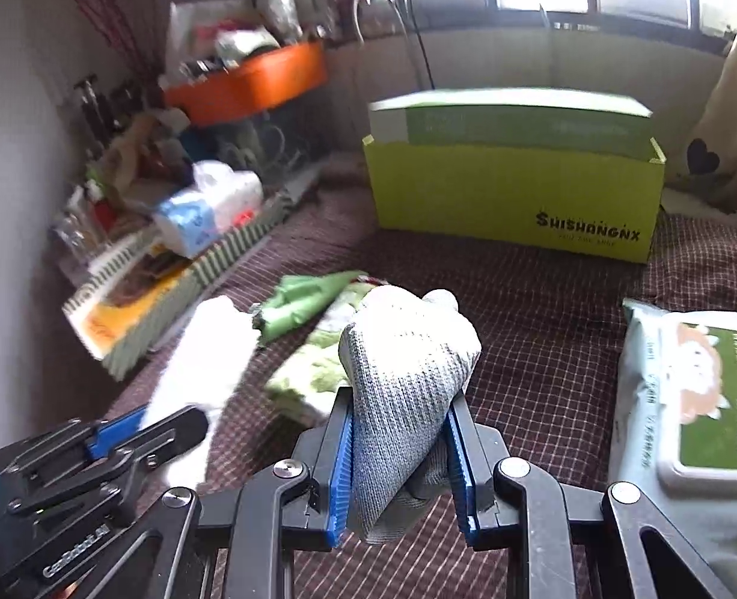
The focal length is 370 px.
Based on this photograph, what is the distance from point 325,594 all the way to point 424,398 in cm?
14.5

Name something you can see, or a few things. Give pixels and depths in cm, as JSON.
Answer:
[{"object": "grey knit glove", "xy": [406, 381], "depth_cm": 10.4}, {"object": "rolled light-green towel", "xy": [313, 369], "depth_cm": 22.1}, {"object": "yellow-green box", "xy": [517, 183], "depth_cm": 27.9}]

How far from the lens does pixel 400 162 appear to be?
1.061ft

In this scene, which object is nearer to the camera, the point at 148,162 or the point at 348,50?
the point at 348,50

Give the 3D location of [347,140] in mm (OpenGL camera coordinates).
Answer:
(-40, 281, -614)

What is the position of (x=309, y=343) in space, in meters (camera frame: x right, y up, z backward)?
(-0.041, -0.030, -0.255)

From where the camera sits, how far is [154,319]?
35.2 centimetres

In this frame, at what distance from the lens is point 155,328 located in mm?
355

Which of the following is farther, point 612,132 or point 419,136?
point 419,136

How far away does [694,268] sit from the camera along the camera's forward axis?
219 mm

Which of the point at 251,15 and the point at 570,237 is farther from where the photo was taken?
the point at 251,15

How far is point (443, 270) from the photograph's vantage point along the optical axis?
31.5cm

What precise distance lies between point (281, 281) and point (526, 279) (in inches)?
8.77

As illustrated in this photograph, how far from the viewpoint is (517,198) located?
0.288 m

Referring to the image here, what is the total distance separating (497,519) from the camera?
0.211 feet

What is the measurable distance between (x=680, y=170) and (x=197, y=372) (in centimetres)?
55.2

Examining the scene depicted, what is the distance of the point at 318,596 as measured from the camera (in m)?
0.152

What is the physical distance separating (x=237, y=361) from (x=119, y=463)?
0.282 ft
